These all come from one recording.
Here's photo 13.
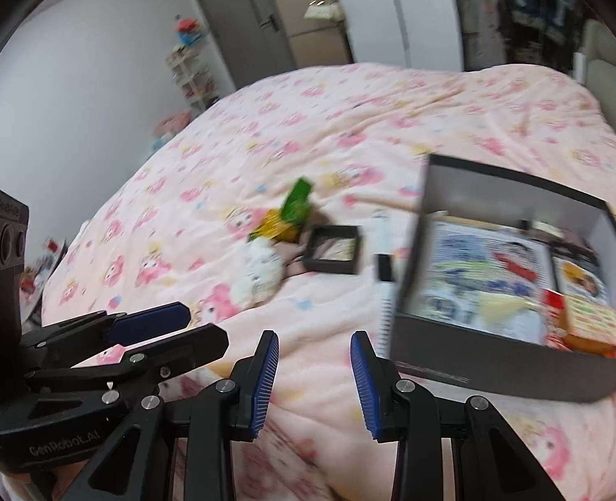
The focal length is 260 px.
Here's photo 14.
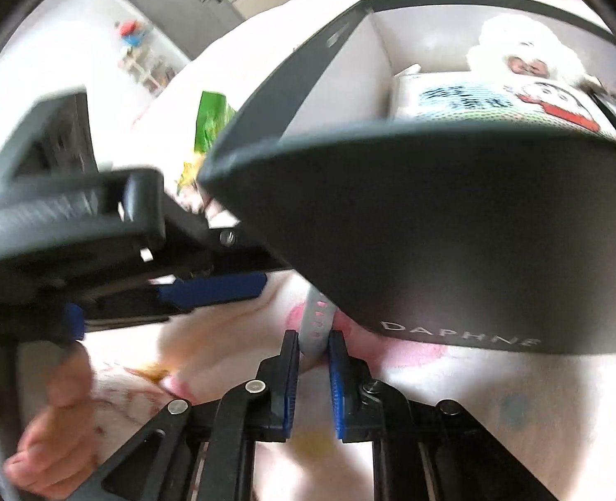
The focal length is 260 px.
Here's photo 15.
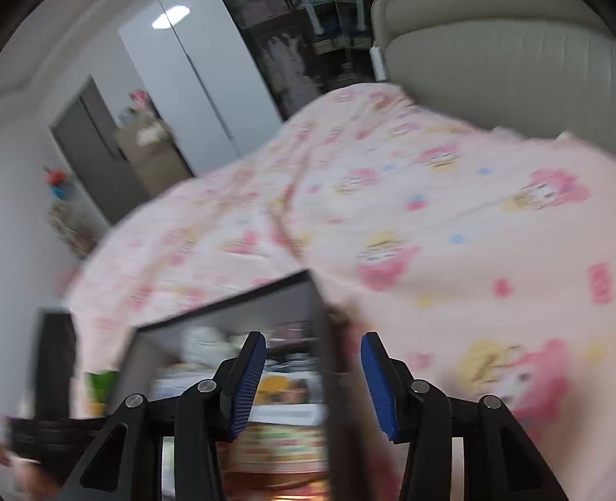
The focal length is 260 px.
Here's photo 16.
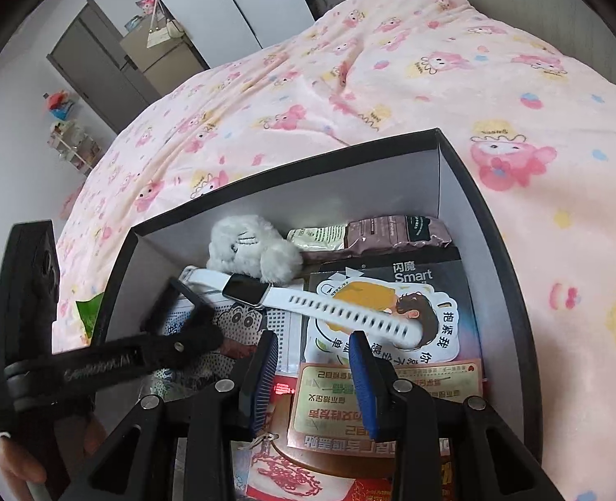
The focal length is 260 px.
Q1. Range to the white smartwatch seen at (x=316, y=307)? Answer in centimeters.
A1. In this image, the depth of the white smartwatch seen at (x=316, y=307) is roughly 15.9cm.

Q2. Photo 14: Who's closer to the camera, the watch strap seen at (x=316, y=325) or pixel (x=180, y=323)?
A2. Of the watch strap seen at (x=316, y=325) and pixel (x=180, y=323), the shallower in depth is the watch strap seen at (x=316, y=325).

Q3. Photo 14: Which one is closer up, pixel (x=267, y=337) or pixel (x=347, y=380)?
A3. Looking at pixel (x=267, y=337) and pixel (x=347, y=380), what sits nearer the lens is pixel (x=347, y=380).

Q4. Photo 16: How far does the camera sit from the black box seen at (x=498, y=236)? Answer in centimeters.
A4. The z-distance from the camera to the black box seen at (x=498, y=236) is 8.6cm.

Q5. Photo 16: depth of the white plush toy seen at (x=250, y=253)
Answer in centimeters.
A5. In camera coordinates, the white plush toy seen at (x=250, y=253) has a depth of 17.9cm.

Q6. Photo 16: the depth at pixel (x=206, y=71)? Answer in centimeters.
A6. From the lens, pixel (x=206, y=71) is about 73.4cm away.

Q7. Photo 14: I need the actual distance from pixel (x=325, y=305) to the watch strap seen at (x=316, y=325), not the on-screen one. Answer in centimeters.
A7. The watch strap seen at (x=316, y=325) lies at a distance from pixel (x=325, y=305) of about 1.0cm.

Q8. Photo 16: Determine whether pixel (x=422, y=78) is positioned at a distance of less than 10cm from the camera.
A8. no

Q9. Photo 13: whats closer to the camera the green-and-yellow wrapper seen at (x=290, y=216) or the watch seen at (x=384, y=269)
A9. Measured from the camera, the closer of the green-and-yellow wrapper seen at (x=290, y=216) and the watch seen at (x=384, y=269) is the watch.

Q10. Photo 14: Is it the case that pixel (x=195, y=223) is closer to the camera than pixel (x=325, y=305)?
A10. yes

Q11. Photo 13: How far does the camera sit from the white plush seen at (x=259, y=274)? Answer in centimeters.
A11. The estimated depth of the white plush seen at (x=259, y=274) from the camera is 30.7cm.

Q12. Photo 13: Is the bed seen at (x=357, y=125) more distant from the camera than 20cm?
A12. yes

